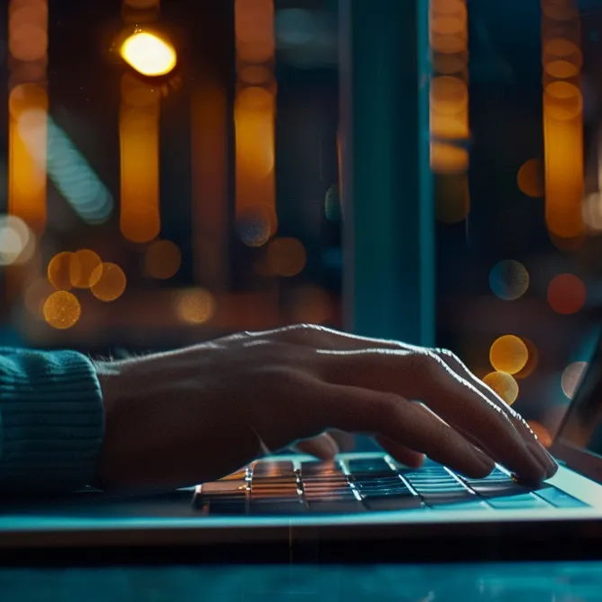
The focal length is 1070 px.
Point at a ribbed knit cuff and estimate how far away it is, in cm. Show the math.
Position in the image: (44, 419)
Opposite edges: (31, 352), (56, 492)
Span in the image = sqrt((56 - 31)^2 + (492 - 352)^2) = 142 px
True span: about 6.1 cm
Depth = focal length * true span / span in the image = 1070 * 6.1 / 142 = 46.0 cm
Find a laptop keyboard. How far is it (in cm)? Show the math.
Position in the image: (365, 488)
Opposite edges: (198, 488), (583, 504)
Span in the image = sqrt((583 - 198)^2 + (504 - 488)^2) = 385 px
True span: about 17.1 cm
Depth = focal length * true span / span in the image = 1070 * 17.1 / 385 = 47.5 cm
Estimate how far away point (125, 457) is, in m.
0.477
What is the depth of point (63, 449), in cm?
45.8
